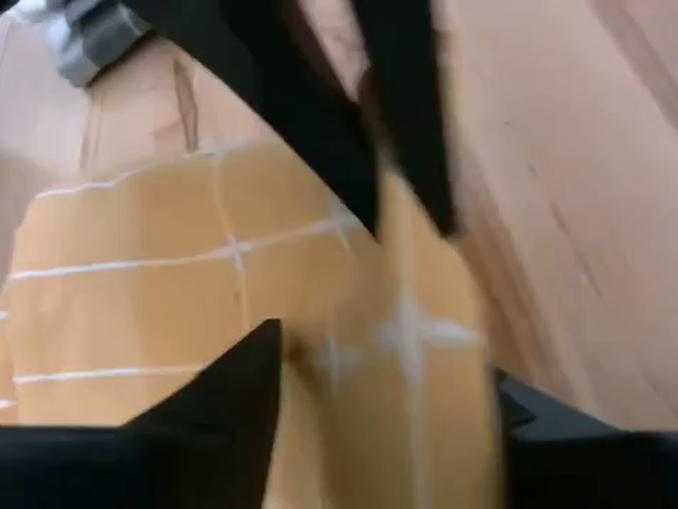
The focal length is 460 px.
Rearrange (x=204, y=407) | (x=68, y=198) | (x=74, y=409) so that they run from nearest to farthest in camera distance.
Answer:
(x=204, y=407), (x=74, y=409), (x=68, y=198)

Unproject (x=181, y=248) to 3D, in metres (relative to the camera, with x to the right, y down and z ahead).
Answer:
(-0.053, -0.002, 0.148)

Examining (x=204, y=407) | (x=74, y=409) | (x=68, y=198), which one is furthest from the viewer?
(x=68, y=198)

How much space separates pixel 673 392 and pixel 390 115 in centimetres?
9.3

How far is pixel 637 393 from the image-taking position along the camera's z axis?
0.111 metres

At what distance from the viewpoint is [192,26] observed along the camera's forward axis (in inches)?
2.65

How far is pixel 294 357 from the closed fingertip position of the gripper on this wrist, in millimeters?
19

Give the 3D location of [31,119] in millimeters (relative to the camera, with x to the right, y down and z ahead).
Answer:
(-183, -80, 255)

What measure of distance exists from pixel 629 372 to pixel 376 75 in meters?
0.094

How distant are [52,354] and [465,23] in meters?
0.190

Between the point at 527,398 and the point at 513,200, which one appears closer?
the point at 527,398

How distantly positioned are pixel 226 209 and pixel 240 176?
13 millimetres

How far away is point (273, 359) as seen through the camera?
8.7 cm

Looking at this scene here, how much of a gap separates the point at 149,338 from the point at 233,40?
0.336 feet

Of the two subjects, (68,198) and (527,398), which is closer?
(527,398)

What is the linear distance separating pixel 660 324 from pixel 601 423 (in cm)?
6.8

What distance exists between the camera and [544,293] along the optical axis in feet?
0.417

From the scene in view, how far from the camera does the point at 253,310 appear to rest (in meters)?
0.135

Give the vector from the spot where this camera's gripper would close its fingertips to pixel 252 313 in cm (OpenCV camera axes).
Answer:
(-2.6, -0.3, 2.5)

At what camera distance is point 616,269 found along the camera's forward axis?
12.4 cm

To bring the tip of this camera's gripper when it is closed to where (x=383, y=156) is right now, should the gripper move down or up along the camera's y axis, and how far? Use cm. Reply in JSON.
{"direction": "up", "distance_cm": 3.7}

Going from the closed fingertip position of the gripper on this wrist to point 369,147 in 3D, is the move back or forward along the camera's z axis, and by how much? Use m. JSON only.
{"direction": "back", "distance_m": 0.030}

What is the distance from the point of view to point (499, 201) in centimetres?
14.2

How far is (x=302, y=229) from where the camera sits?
139mm

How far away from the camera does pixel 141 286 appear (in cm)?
14.6

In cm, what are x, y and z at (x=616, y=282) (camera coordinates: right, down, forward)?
(7.0, 0.7, 12.3)

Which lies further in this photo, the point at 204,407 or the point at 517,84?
the point at 517,84
